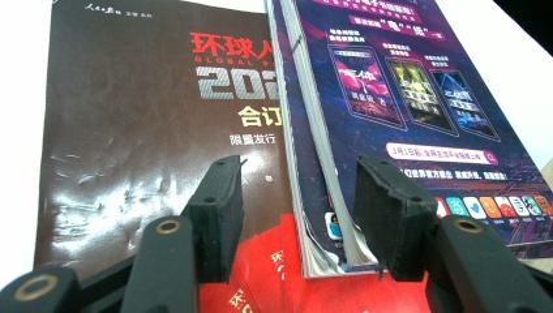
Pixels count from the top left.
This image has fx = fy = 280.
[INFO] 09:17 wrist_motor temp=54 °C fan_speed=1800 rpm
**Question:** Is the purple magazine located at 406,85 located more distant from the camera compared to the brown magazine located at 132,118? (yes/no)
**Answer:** Yes.

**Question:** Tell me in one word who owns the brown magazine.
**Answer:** Unknown

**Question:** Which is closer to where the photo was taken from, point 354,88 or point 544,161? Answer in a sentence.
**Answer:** The nearer to the camera, of point 354,88 and point 544,161, is point 354,88.

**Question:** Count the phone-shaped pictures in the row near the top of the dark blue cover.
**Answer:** There are three phone-shaped pictures in the row.

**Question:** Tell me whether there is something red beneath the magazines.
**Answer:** Yes, there is something red beneath the magazines.

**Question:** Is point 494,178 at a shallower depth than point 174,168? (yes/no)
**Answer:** No.

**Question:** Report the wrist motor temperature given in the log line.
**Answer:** The wrist motor temperature is 54 °C.

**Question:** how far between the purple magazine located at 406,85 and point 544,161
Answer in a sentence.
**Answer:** The segment joining the purple magazine located at 406,85 and point 544,161 has a length of 0.161 meters.

